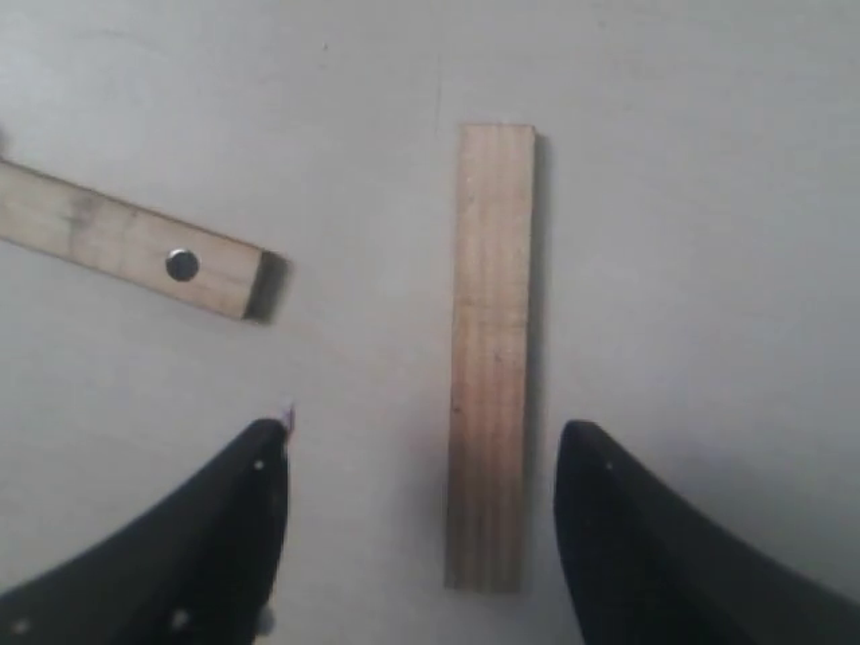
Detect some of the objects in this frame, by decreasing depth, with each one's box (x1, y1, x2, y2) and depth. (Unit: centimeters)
- wooden block: [0, 163, 273, 318]; 15.8 cm
- wooden block: [446, 125, 536, 593]; 15.4 cm

